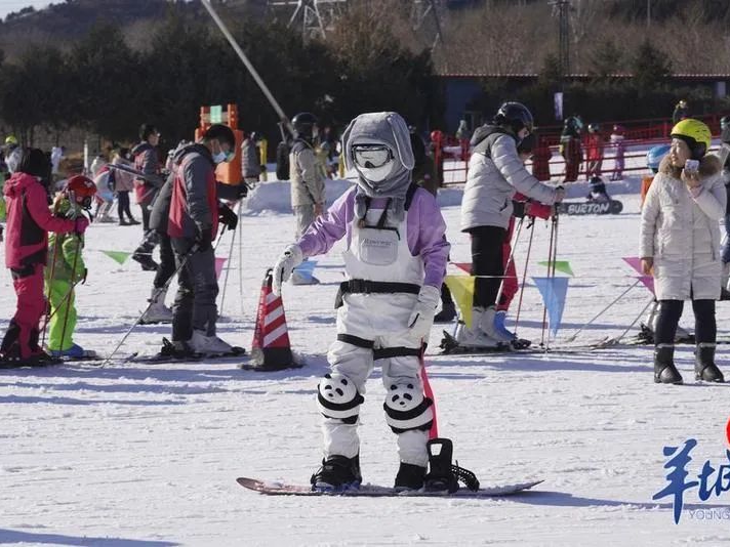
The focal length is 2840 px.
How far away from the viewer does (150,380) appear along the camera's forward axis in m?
18.3

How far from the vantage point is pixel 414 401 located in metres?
11.2

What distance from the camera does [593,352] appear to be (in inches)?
775

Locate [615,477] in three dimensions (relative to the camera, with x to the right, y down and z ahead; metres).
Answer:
(1.02, 0.84, 11.60)

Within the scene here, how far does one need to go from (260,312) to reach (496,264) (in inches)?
70.4

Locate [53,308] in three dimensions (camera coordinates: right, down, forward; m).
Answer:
(-2.24, 0.25, 20.45)

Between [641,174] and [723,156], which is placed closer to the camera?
[723,156]

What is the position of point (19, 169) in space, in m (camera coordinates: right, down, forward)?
(-2.36, -0.71, 19.43)

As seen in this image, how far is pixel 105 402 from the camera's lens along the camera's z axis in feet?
54.9

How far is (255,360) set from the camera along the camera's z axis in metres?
18.9

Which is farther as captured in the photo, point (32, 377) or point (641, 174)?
point (641, 174)

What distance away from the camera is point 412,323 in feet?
36.6

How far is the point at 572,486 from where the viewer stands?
1138 cm

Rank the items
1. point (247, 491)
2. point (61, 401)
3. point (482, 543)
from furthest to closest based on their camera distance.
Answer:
point (61, 401) > point (247, 491) > point (482, 543)

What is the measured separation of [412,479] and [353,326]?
68 cm

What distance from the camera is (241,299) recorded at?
2704cm

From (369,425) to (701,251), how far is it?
248cm

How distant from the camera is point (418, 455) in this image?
11274 mm

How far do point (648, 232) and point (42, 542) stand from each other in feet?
23.3

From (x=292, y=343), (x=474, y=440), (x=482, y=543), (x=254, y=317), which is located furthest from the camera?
(x=254, y=317)

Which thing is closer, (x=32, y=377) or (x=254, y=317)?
(x=32, y=377)

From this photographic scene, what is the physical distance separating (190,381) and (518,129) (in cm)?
311

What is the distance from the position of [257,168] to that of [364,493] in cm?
4990
